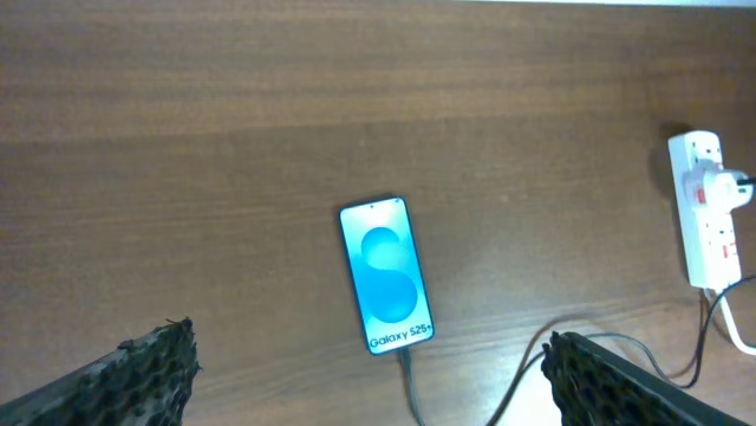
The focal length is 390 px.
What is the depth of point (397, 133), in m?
0.439
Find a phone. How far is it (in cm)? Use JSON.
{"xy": [376, 228], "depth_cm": 41.2}
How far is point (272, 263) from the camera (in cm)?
39.5
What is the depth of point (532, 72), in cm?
48.8
